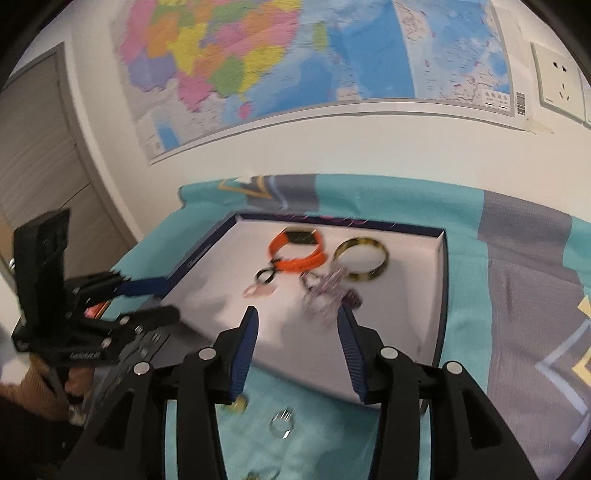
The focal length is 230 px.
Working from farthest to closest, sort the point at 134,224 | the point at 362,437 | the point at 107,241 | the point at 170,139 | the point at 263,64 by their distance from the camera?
the point at 134,224, the point at 107,241, the point at 170,139, the point at 263,64, the point at 362,437

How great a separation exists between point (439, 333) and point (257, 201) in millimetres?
392

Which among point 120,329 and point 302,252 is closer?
point 120,329

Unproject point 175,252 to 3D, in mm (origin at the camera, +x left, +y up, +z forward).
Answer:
(222, 6, 372)

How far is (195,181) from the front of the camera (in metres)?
0.54

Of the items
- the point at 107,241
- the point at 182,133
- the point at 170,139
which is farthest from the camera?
the point at 107,241

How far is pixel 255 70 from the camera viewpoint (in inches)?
10.46

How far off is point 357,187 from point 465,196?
0.517 feet

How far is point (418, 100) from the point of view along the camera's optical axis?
0.652 ft

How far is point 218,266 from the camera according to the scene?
30.1cm

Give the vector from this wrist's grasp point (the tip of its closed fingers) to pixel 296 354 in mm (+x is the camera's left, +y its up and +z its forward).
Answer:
(1, -49, 51)

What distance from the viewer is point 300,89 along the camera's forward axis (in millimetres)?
264

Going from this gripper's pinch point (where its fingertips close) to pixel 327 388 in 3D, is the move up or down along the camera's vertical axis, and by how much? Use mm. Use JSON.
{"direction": "down", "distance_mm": 65}

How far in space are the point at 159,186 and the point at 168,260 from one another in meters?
0.49

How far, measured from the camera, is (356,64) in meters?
0.20

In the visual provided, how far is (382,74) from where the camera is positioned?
0.647 ft

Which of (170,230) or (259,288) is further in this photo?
(170,230)

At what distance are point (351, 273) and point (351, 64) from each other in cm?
26.3

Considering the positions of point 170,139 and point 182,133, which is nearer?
point 182,133

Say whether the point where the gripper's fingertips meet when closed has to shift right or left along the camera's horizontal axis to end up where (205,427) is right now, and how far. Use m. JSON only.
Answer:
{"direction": "left", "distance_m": 0.025}

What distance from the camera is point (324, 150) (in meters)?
0.32

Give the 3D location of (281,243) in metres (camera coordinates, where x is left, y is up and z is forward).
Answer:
(0.019, 0.015, 0.291)

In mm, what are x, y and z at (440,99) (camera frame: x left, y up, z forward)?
(-172, 186, 181)

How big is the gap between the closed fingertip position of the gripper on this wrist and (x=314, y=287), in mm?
104

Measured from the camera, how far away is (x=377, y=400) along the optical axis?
0.06 meters

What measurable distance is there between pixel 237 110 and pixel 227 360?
0.41m

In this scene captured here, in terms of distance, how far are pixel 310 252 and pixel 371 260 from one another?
7.4 centimetres
